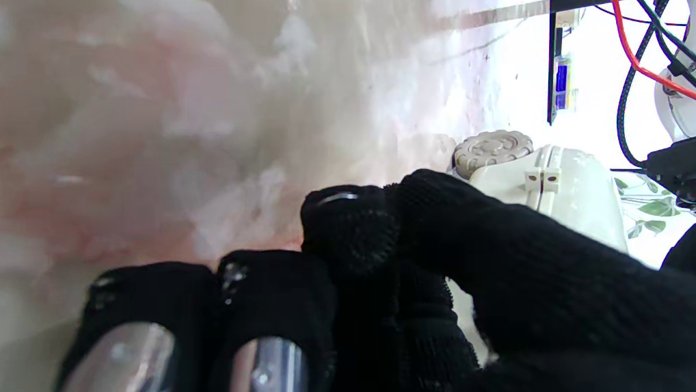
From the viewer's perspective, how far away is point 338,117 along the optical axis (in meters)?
0.166

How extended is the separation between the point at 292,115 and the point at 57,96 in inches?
3.02

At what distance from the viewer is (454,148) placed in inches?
12.57

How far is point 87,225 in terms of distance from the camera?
0.080 metres

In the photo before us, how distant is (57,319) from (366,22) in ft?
0.554

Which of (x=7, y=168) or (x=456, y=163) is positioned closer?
(x=7, y=168)

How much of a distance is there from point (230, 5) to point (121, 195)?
65 mm

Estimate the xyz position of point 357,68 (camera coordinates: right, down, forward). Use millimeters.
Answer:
(4, -60, 179)

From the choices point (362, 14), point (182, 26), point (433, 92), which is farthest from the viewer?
point (433, 92)

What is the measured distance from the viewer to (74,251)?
78mm

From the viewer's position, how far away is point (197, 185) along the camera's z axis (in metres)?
0.105

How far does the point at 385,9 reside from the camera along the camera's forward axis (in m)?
0.199

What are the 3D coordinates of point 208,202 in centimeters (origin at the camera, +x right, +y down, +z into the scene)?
(-4.1, 0.2, 10.9)

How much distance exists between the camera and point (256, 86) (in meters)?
0.123

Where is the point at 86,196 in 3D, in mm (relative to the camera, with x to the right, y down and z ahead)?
(-58, 0, 80)

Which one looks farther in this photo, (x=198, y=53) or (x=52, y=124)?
(x=198, y=53)

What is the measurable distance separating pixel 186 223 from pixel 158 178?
15 millimetres

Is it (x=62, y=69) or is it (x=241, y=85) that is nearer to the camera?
(x=62, y=69)

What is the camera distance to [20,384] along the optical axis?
0.070 m

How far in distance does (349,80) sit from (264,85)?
5.7 cm

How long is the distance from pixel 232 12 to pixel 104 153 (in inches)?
2.29

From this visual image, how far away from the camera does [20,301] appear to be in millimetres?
70

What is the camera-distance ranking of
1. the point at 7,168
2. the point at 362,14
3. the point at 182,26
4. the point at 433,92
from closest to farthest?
1. the point at 7,168
2. the point at 182,26
3. the point at 362,14
4. the point at 433,92
